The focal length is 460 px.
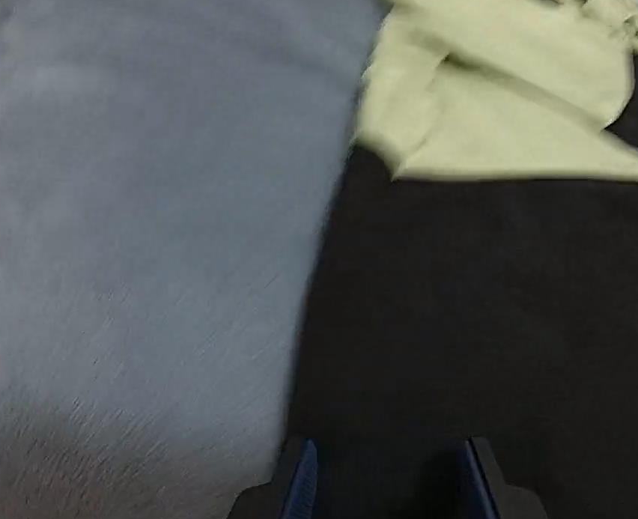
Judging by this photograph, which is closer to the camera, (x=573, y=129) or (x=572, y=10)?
(x=573, y=129)

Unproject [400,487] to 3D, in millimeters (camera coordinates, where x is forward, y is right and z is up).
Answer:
(122, 23, -66)

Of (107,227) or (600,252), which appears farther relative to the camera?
(600,252)

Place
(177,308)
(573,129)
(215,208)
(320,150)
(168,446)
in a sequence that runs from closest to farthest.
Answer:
1. (168,446)
2. (177,308)
3. (215,208)
4. (320,150)
5. (573,129)

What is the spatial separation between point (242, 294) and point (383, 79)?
0.482 ft

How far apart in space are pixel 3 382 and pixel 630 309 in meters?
0.253

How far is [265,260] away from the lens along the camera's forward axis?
0.166 m

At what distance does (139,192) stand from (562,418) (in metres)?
0.181

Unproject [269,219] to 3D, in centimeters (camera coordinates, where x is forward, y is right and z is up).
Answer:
(17.8, -1.9, 1.5)

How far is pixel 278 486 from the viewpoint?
8.9cm

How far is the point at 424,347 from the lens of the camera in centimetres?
14.9

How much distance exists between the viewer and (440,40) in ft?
0.843

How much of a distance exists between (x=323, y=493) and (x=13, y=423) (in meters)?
0.098

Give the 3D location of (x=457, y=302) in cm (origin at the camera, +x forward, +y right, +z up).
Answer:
(16.1, 5.0, -1.5)

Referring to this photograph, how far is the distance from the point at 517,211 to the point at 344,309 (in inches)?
3.95

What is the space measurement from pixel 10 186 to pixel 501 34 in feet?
1.132

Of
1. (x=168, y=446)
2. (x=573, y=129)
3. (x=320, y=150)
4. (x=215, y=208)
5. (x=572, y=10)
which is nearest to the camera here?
(x=168, y=446)

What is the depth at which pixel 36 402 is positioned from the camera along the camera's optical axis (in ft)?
0.383

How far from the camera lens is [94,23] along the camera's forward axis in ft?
0.768

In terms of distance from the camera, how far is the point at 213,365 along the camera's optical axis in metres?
0.138

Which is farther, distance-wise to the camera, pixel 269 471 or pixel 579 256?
pixel 579 256

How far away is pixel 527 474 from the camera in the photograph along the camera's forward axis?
13.0 cm

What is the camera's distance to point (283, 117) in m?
0.214
